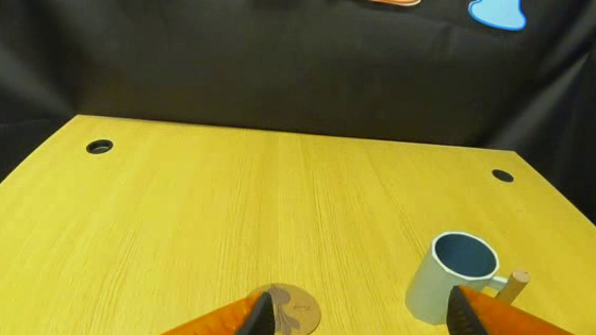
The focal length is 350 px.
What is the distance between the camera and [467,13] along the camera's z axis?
1.910 ft

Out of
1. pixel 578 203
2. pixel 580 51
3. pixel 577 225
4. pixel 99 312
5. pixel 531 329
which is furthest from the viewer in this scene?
pixel 578 203

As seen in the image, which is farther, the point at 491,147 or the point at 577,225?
the point at 491,147

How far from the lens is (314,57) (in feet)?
2.093

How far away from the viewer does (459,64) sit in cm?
64.8

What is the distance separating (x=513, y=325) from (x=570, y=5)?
2.852 feet

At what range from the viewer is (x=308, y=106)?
2.309 ft

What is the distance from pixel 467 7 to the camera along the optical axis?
0.575m

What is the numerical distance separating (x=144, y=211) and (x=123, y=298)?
0.164m

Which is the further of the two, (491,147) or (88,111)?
(491,147)

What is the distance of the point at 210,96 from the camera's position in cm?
67.3

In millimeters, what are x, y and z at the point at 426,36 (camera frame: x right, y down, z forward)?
(255, -307, 615)

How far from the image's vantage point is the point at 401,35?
614 mm

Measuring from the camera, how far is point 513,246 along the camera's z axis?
45.7 centimetres

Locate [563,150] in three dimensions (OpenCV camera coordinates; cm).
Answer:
(73.0, -4.7, 73.5)

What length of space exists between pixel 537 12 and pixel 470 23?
182 millimetres

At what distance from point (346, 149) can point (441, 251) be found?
39.7 centimetres

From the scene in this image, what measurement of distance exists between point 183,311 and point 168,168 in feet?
0.992

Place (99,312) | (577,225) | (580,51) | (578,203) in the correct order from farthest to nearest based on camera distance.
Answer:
(578,203) → (580,51) → (577,225) → (99,312)

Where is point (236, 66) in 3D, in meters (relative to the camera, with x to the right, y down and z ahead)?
(-0.126, -0.221, 0.637)

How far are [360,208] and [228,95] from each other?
37.3 centimetres

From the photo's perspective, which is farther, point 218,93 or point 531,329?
point 218,93

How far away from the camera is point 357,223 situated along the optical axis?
1.615 feet
